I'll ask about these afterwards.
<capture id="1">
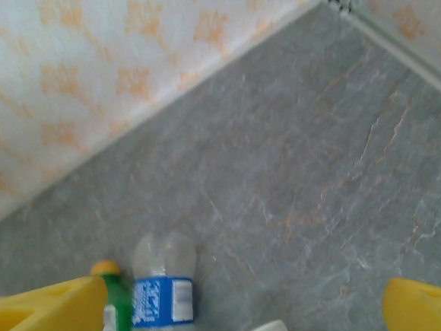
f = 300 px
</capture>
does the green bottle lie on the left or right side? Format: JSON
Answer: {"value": "left"}
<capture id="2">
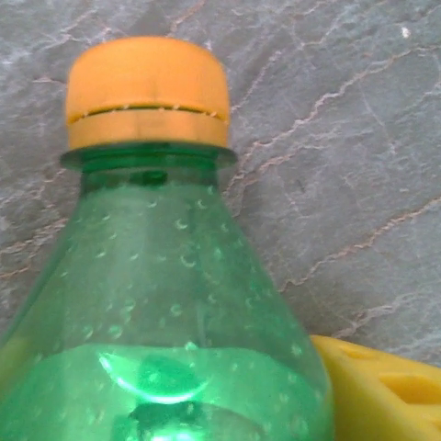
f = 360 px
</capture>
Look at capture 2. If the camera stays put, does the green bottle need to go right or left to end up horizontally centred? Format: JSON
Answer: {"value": "right"}
